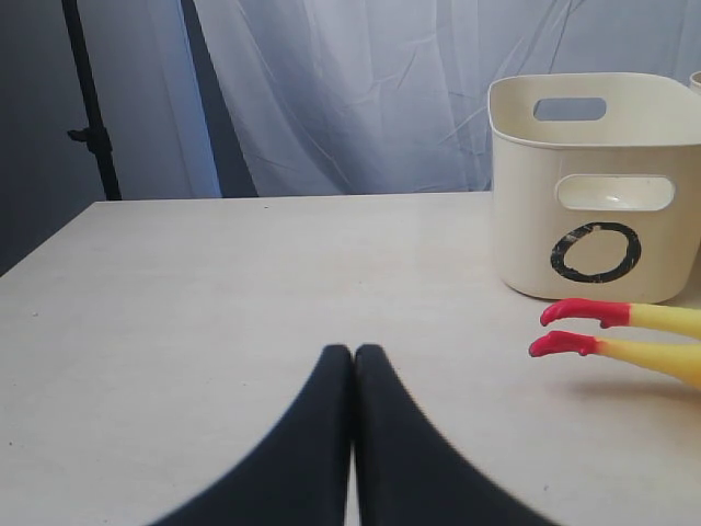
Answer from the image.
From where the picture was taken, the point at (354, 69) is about 31.7 inches away.
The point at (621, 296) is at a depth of 17.5 inches.
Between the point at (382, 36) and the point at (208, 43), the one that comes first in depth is the point at (382, 36).
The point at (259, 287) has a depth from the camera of 20.6 inches.
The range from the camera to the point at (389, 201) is 26.6 inches.
